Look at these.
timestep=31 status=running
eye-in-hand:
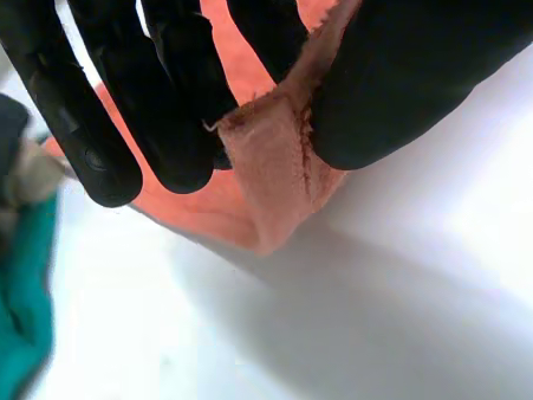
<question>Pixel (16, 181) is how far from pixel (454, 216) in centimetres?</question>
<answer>About 33 centimeters</answer>
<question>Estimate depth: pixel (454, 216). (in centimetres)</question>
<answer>About 22 centimeters</answer>
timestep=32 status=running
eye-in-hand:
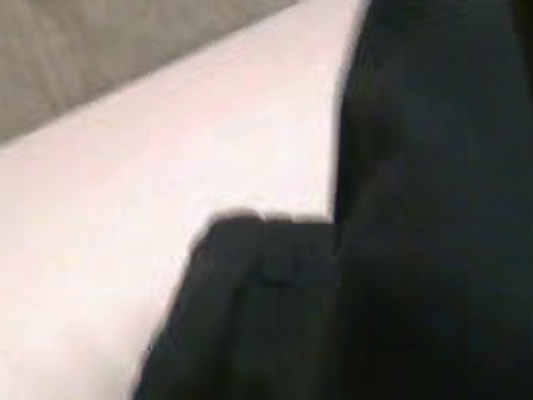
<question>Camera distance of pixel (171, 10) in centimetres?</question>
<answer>About 74 centimeters</answer>
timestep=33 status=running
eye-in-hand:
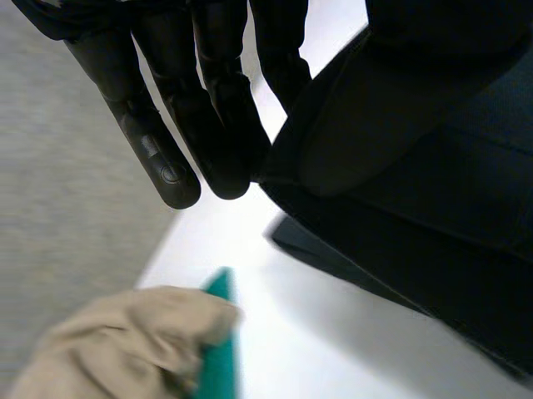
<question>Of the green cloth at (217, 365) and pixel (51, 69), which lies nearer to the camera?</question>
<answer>The green cloth at (217, 365)</answer>
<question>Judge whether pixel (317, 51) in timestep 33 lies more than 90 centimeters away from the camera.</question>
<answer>No</answer>
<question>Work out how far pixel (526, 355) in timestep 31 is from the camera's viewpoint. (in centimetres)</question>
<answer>About 18 centimeters</answer>
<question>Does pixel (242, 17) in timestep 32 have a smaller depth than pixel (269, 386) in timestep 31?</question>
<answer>No</answer>
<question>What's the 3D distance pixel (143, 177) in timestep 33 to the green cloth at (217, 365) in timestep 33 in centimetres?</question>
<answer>About 42 centimeters</answer>
